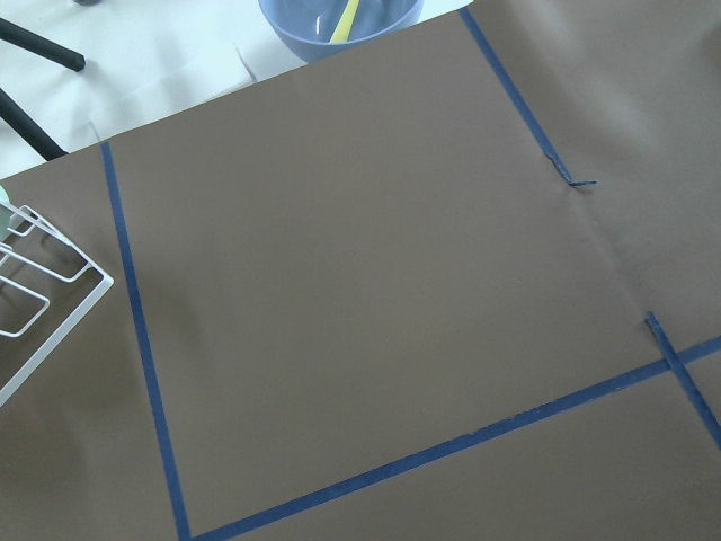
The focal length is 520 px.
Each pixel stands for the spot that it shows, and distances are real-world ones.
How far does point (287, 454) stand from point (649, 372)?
0.946 ft

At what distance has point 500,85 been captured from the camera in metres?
0.509

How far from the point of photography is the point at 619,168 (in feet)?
1.524

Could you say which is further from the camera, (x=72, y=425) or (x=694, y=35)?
(x=694, y=35)

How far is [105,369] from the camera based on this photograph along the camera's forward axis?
0.457 m

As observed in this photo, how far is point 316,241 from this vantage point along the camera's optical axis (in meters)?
0.475

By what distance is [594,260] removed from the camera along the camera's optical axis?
43.8cm

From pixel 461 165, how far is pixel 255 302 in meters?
0.226

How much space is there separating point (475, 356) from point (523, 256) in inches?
3.81

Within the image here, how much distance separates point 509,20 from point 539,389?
0.370 meters

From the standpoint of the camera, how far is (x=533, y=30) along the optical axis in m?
0.526

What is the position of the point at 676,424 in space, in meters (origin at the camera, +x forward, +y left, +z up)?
(0.388, -0.235, -0.112)

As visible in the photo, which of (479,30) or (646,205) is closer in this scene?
(646,205)

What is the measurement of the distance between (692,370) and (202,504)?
39.3cm

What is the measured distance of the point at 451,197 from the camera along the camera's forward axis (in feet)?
1.555

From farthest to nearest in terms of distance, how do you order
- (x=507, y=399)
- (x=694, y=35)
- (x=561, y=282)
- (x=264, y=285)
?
1. (x=694, y=35)
2. (x=264, y=285)
3. (x=561, y=282)
4. (x=507, y=399)

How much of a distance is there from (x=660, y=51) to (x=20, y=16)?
0.850 meters

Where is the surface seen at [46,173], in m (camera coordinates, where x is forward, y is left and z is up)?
(0.536, 0.322, 0.103)

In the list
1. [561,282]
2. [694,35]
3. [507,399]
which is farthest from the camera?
[694,35]

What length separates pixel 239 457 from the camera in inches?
16.46

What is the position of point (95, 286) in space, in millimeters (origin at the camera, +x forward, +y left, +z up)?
(479, 243, -12)

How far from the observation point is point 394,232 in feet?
1.538
